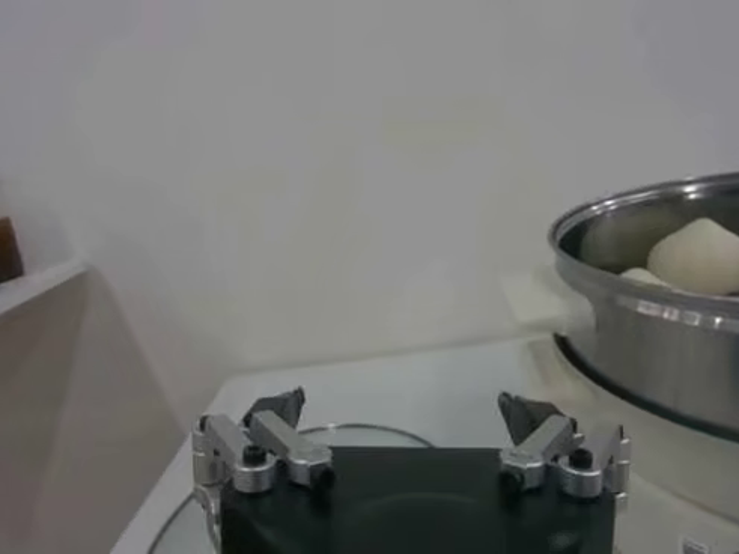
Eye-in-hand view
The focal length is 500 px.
Could you tell me how far apart pixel (309, 70) and pixel (634, 360) really are, in m?
about 0.489 meters
Could you tell me how far apart pixel (15, 396) and pixel (429, 402) really are, in m?
about 0.675 meters
Could you tell me how far apart pixel (420, 395) and pixel (235, 348) really are, in m?
about 0.296 meters
Estimate depth: pixel (235, 348). Give it in m.
about 0.730 meters
Distance of pixel (429, 402) from camera < 0.8 meters? Reply YES or NO.
YES
